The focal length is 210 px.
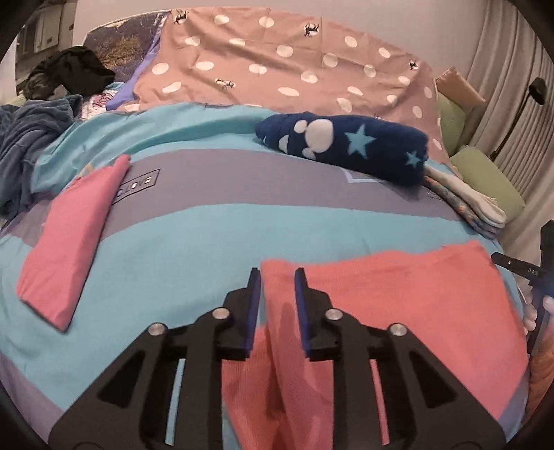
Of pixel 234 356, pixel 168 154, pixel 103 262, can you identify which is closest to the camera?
pixel 234 356

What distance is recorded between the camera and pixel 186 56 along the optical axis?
23.49 inches

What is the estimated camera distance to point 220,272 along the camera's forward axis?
6.29 inches

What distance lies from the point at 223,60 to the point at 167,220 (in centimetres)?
74.9

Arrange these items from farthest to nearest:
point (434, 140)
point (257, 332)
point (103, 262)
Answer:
1. point (434, 140)
2. point (103, 262)
3. point (257, 332)

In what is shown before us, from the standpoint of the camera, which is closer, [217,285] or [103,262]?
[217,285]

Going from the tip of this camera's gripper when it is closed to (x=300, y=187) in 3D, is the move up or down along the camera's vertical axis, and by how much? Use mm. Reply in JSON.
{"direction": "up", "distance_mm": 73}

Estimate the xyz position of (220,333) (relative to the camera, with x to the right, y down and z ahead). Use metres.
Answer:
(-0.022, 0.043, 0.070)

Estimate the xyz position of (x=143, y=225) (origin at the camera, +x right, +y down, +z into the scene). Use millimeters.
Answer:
(-146, 7, 200)

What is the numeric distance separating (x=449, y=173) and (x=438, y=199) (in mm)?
467

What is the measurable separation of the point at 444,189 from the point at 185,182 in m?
0.477

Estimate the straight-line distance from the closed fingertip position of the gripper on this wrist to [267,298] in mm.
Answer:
22

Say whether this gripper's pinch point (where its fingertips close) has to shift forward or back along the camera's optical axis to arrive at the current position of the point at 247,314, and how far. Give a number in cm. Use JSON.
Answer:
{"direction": "back", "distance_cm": 4.9}

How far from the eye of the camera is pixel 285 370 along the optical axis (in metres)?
0.101

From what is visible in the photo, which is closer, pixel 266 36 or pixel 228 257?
pixel 228 257

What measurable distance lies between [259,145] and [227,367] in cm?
41.7

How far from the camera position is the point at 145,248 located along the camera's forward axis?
0.583 ft

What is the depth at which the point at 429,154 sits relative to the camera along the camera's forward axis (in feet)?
2.477

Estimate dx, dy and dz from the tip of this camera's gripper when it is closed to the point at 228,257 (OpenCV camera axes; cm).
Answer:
(-4.0, -0.3, 3.9)

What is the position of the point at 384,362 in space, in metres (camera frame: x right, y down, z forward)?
(0.040, 0.053, 0.058)

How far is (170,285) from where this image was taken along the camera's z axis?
0.150m

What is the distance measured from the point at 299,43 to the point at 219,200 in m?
0.878

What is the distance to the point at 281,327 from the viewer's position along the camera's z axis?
4.85 inches

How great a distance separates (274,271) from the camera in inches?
6.06

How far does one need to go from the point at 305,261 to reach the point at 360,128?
10.39 inches

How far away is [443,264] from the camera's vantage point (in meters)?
0.194
